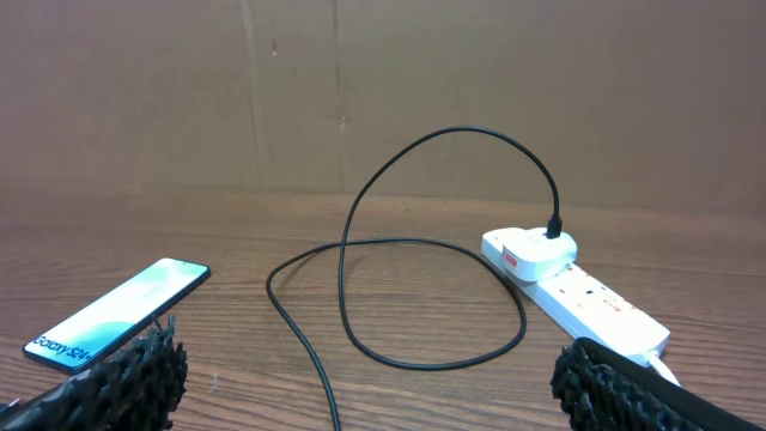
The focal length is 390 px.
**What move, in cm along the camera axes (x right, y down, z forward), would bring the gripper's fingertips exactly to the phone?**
[-26.1, 7.5, 25.4]

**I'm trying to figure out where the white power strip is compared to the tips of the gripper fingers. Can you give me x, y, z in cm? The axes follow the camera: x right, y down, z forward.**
[18.1, 4.9, 23.8]

